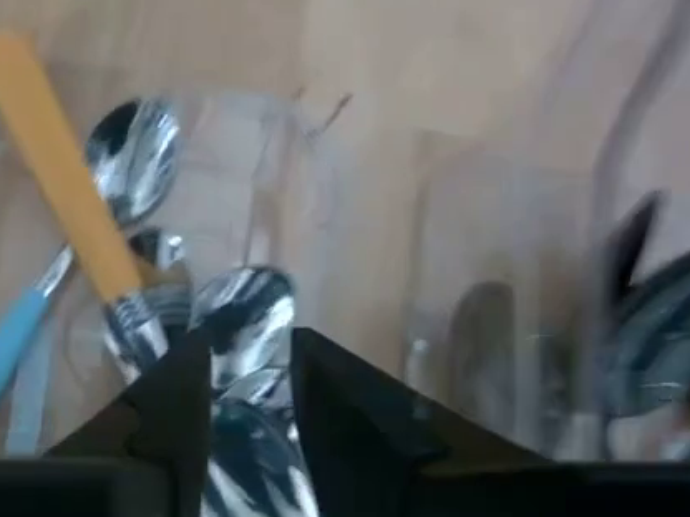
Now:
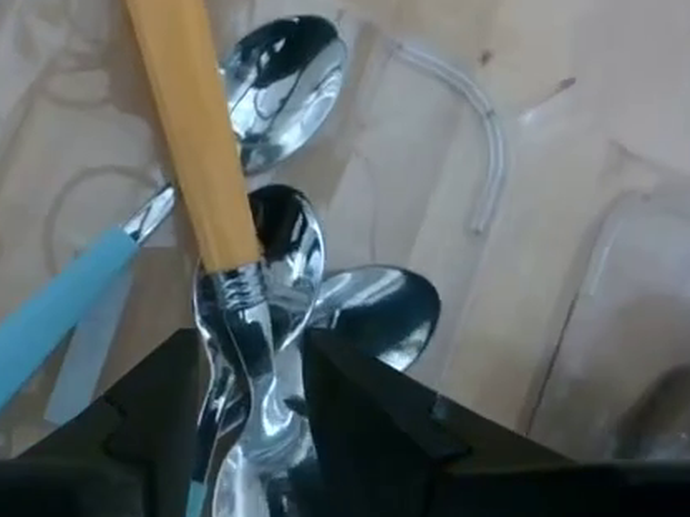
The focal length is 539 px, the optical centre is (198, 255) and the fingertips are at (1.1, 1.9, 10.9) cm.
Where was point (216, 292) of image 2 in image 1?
[114, 316]
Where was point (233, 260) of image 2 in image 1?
[119, 290]
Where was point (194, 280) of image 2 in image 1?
[101, 313]
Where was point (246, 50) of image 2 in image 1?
[98, 136]
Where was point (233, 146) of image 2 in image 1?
[104, 208]
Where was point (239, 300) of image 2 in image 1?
[133, 318]
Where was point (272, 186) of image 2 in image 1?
[145, 230]
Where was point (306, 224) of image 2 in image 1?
[174, 252]
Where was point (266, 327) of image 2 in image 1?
[159, 334]
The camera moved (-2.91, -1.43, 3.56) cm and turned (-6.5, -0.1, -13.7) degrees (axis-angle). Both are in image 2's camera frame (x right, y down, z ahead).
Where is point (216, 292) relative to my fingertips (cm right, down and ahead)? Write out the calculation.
In image 1: (114, 316)
Lens distortion: small
Without the rotation = (114, 316) rotated by (6.5, 0.1, 13.7) degrees = (111, 234)
Shift in x = 111 − 216 = -105 px
Pixels from centre = 111 − 198 = -87 px
Depth = (focal length × move right − pixels from centre × move ahead) / shift = (539 × (-2.91) − (-87) × 3.56) / (-105) = (-1568.49 − (-309.72)) / (-105) = -1258.77 / (-105) = 12.0 cm
Right of the camera = (x − centre x) × depth / focal length = (216 − 198) × 12.0 / 539 = 0.4 cm
Down from the camera = (y − centre y) × depth / focal length = (292 − 255) × 12.0 / 539 = 0.8 cm
Offset = (right, down, depth) − fingertips = (0.4, 0.8, 12.0) − (1.1, 1.9, 10.9) = (-0.7, -1.1, 1.1) cm
Is that point where the fingertips would close? maybe
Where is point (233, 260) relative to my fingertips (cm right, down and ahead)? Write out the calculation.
In image 1: (119, 290)
Lens distortion: small
Without the rotation = (119, 290) rotated by (6.5, 0.1, 13.7) degrees = (121, 210)
Shift in x = 121 − 233 = -112 px
Pixels from centre = 121 − 198 = -77 px
Depth = (focal length × move right − pixels from centre × move ahead) / shift = (539 × (-2.91) − (-77) × 3.56) / (-112) = (-1568.49 − (-274.12)) / (-112) = -1294.37 / (-112) = 11.6 cm
Right of the camera = (x − centre x) × depth / focal length = (233 − 198) × 11.6 / 539 = 0.8 cm
Down from the camera = (y − centre y) × depth / focal length = (260 − 255) × 11.6 / 539 = 0.1 cm
Offset = (right, down, depth) − fingertips = (0.8, 0.1, 11.6) − (1.1, 1.9, 10.9) = (-0.3, -1.8, 0.7) cm
Is that point where the fingertips would close? maybe
